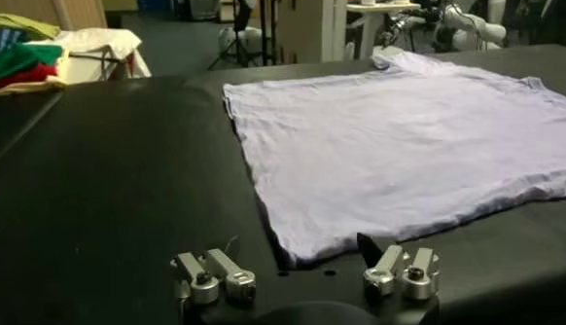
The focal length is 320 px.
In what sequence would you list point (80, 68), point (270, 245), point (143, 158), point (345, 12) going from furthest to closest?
1. point (345, 12)
2. point (80, 68)
3. point (143, 158)
4. point (270, 245)

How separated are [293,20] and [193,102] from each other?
132.3cm

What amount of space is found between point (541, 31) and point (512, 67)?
312.0 centimetres

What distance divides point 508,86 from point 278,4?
152.9cm

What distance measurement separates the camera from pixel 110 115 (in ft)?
1.595

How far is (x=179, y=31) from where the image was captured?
4980 mm

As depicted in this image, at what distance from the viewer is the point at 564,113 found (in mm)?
472

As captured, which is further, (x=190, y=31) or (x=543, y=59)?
(x=190, y=31)

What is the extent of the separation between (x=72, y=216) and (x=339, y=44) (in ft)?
4.390

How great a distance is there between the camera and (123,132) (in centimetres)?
43.7

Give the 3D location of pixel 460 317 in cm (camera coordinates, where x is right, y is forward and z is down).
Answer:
(11.9, 21.0, 10.4)

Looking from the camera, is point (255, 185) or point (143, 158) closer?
point (255, 185)

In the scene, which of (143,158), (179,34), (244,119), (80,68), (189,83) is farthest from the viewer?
(179,34)

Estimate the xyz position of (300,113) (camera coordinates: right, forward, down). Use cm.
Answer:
(2.7, 47.7, -7.3)

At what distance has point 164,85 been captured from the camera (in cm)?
59.3

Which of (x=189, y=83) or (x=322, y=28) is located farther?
(x=322, y=28)

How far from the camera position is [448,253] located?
0.250 meters

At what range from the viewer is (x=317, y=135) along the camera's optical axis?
42.0 centimetres

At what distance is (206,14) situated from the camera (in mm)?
5761

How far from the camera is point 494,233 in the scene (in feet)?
0.881

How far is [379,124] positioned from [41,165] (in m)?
0.426

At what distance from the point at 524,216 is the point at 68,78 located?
762 millimetres

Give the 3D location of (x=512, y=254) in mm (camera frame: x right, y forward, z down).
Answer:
(182, 248, 73)
